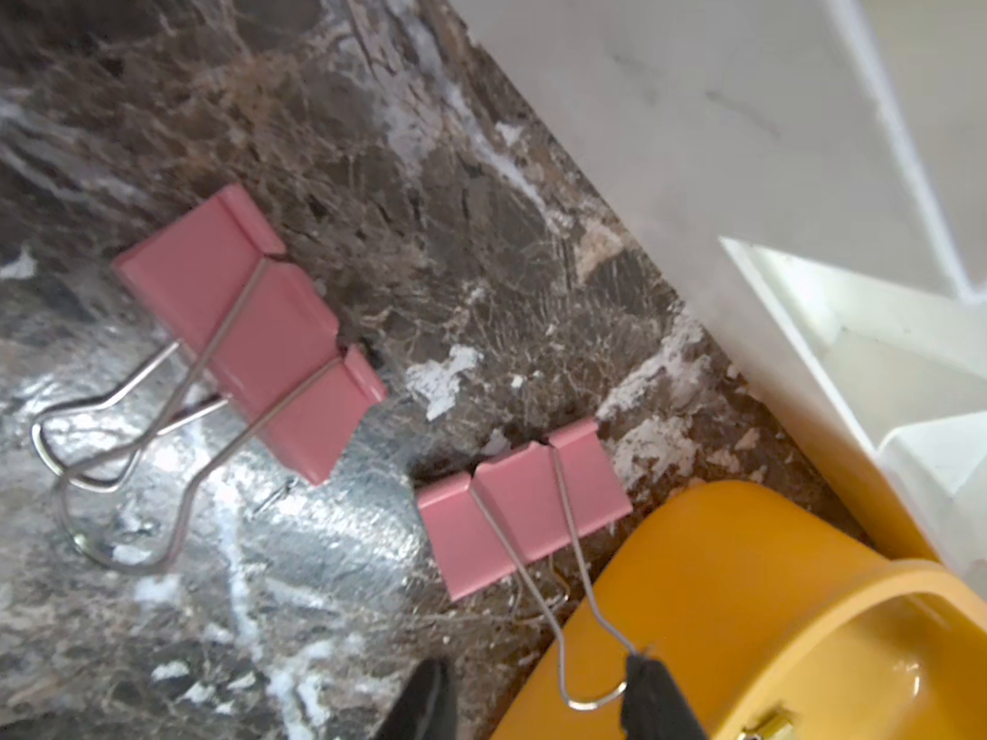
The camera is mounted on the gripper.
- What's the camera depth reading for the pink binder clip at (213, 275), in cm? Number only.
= 10.8
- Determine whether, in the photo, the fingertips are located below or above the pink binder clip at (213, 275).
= below
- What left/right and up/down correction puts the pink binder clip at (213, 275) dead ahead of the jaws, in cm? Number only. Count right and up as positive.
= -5.8, 5.0
